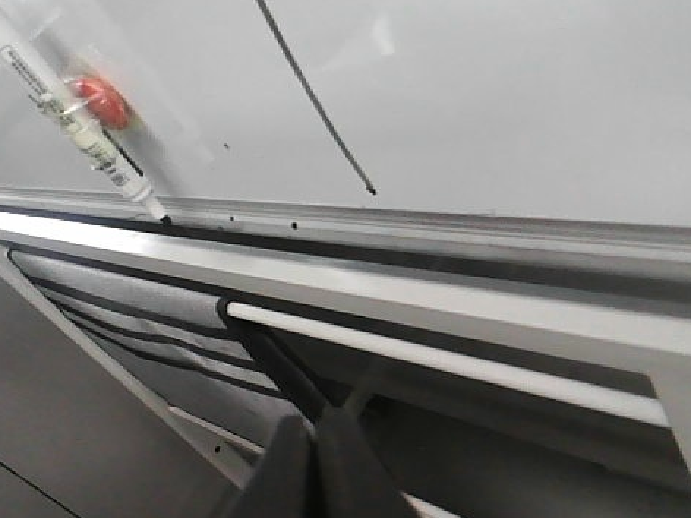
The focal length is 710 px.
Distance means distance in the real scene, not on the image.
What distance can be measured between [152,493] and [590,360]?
1.112 m

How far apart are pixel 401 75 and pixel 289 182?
10.0 cm

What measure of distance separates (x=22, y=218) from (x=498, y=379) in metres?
0.506

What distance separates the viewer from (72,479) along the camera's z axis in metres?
1.120

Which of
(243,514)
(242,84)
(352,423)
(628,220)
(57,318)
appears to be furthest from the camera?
(57,318)

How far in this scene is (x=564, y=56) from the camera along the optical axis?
18.3 centimetres

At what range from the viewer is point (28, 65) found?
308 millimetres

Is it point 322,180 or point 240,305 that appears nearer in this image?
point 322,180

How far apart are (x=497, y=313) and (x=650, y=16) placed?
0.139 metres

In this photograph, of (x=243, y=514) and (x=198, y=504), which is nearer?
(x=243, y=514)

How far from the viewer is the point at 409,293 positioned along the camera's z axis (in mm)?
313

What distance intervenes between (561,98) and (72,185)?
0.375 metres

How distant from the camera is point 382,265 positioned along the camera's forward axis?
0.322 m

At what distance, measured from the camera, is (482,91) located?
0.203 metres

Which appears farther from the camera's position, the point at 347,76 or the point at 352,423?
the point at 347,76

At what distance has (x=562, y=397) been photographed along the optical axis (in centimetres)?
31.2

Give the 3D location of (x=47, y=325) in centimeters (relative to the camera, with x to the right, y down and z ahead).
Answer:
(-43.9, 9.8, 104.3)

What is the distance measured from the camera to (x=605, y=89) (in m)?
0.184

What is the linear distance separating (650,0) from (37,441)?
1100 mm

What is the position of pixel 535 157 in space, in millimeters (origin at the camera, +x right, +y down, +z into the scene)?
(55, -30, 212)

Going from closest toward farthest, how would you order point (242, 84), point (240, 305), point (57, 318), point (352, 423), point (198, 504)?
point (352, 423) → point (242, 84) → point (240, 305) → point (57, 318) → point (198, 504)

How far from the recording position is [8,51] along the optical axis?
11.92 inches

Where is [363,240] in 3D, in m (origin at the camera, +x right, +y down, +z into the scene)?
(0.008, -0.008, 0.300)
